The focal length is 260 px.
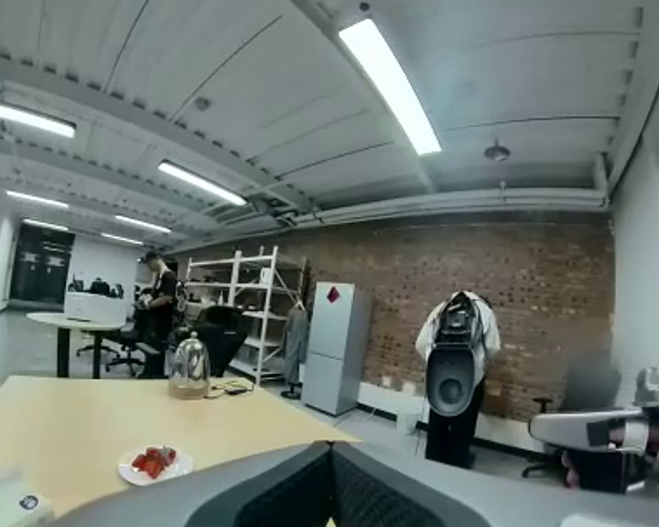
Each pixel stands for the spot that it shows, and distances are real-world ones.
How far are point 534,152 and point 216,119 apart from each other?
3053 mm

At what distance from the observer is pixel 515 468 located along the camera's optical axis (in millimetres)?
1622

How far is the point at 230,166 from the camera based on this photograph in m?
2.99

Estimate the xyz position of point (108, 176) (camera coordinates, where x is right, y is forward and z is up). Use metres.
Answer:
(-3.304, 3.312, 1.474)

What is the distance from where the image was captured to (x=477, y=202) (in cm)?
256.0

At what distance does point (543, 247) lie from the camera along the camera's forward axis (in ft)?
7.71

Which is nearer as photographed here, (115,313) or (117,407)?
(117,407)

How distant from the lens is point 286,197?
369.0 centimetres

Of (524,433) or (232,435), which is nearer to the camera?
(232,435)

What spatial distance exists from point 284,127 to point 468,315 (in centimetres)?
237.2

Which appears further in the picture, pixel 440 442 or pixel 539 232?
pixel 539 232

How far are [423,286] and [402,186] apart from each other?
4.251ft

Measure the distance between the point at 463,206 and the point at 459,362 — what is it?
6.027 ft

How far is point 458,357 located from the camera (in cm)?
153.5

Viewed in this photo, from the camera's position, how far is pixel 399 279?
3.17 meters

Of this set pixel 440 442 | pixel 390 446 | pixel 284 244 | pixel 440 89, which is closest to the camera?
pixel 440 442

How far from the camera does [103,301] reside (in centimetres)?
201.8

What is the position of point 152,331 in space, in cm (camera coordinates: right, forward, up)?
(-187.6, 237.9, -64.8)

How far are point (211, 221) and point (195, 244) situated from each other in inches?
42.87

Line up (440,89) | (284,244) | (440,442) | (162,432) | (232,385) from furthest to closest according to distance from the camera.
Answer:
1. (284,244)
2. (440,89)
3. (440,442)
4. (232,385)
5. (162,432)

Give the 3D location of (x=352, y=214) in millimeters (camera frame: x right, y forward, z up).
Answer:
(292, 3453, 639)

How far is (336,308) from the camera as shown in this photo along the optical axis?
9.381 feet

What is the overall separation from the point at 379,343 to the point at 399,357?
298mm
